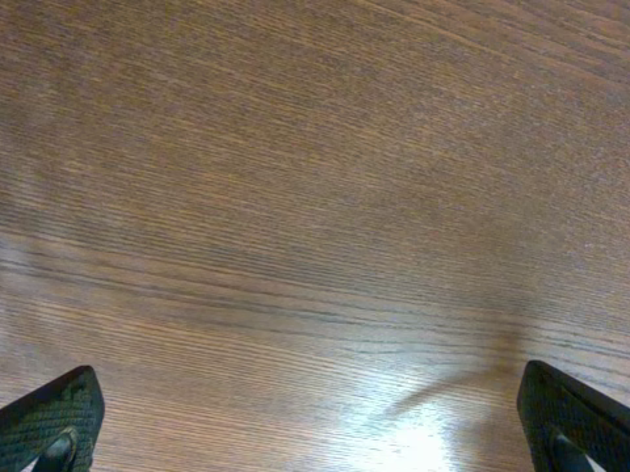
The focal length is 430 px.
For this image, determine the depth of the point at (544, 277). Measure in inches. 9.6 inches
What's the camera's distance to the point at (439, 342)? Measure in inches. 9.7 inches
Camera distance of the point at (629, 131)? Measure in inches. 9.0 inches
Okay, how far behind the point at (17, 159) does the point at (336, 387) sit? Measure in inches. 2.0 inches
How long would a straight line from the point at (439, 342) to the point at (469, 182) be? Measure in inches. 3.7 inches
